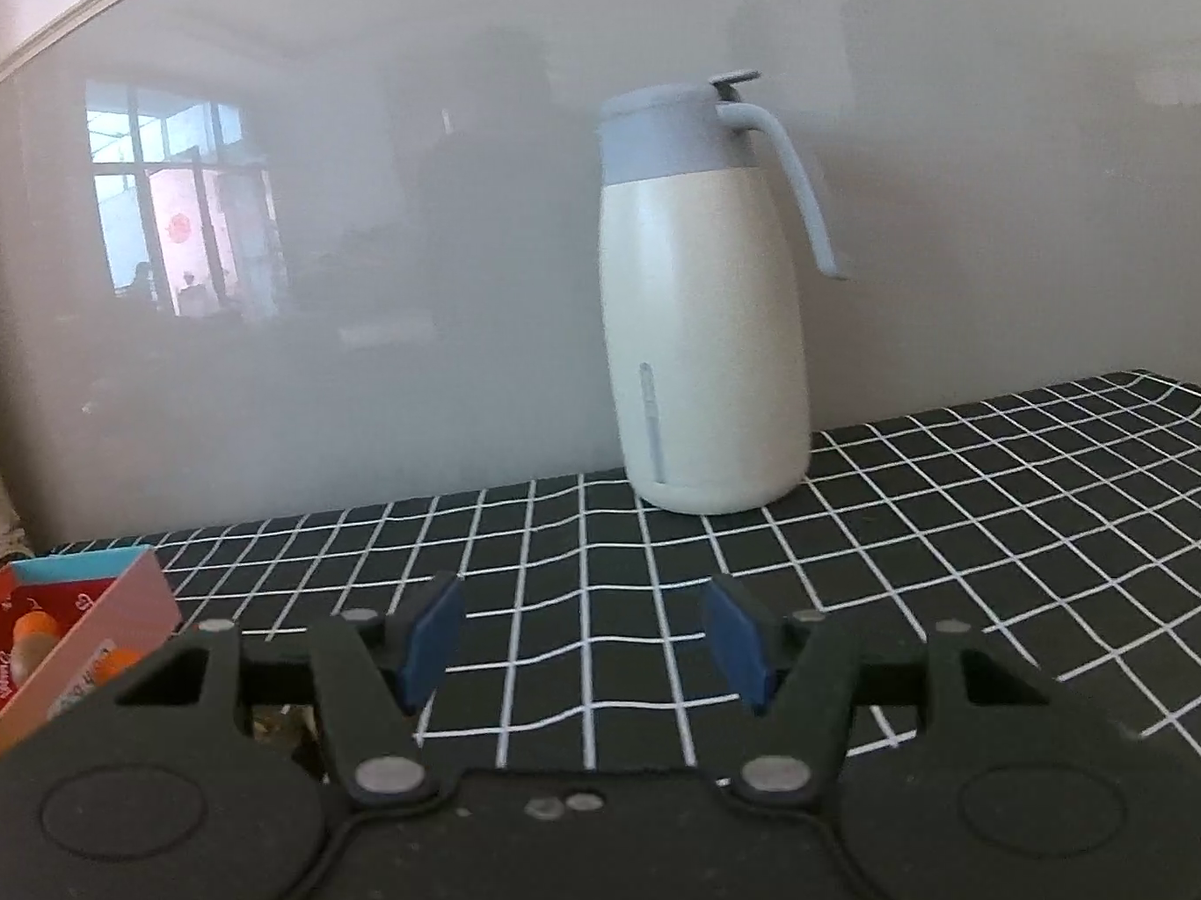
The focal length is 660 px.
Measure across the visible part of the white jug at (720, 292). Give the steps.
Actual size ≈ 12.1 cm
Edges: (603, 302), (795, 287)
Apparent size = √((795 - 603)² + (302 - 287)²) = 193 px
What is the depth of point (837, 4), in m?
0.42
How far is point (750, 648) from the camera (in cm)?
9.6
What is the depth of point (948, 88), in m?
0.44
